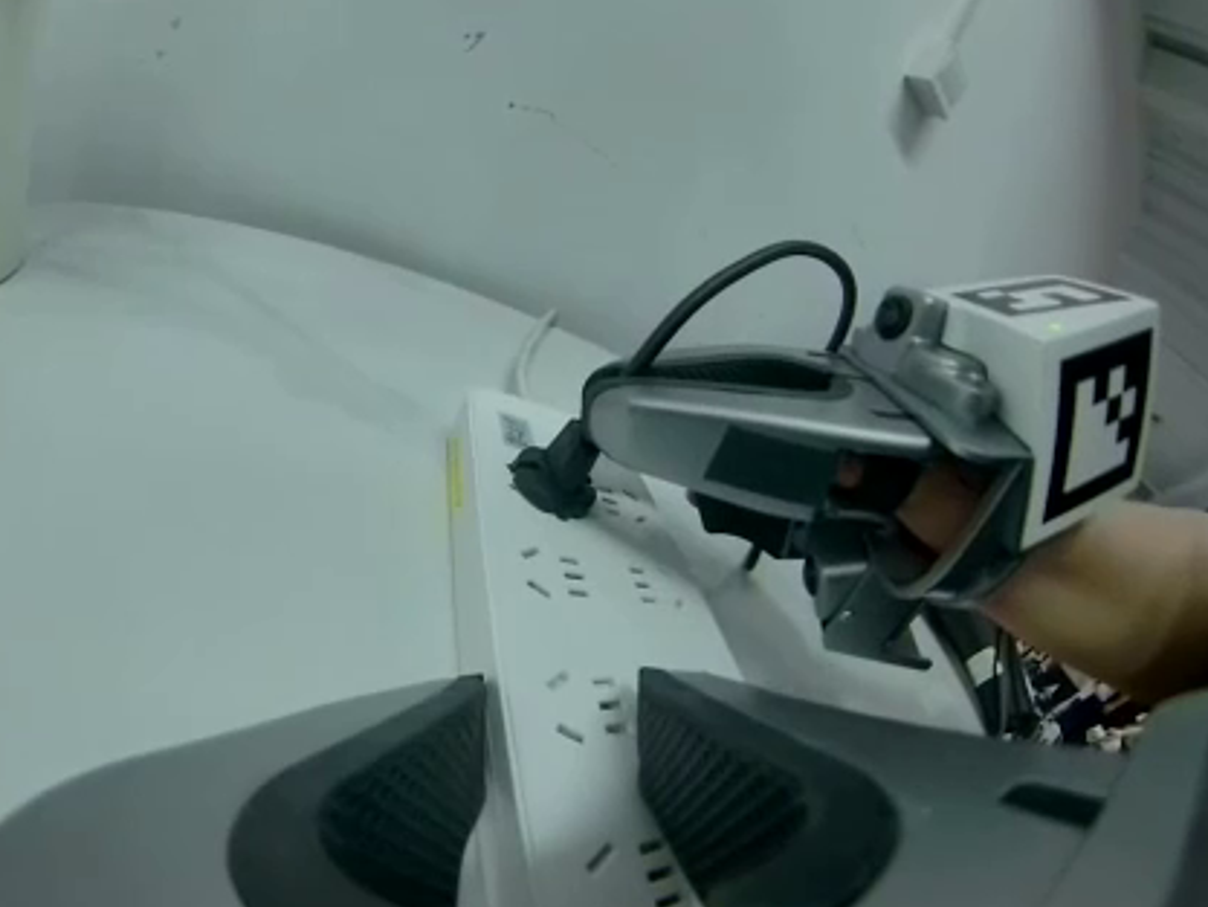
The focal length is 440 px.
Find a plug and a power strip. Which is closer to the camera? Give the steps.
Plug: pixel (554, 479), depth ≈ 14.0 cm
Power strip: pixel (569, 679), depth ≈ 10.8 cm
Comparison: 10.8 < 14.0
Closer: power strip
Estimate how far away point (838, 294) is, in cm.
61.6
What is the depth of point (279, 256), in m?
0.278
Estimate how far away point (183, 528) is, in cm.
11.1
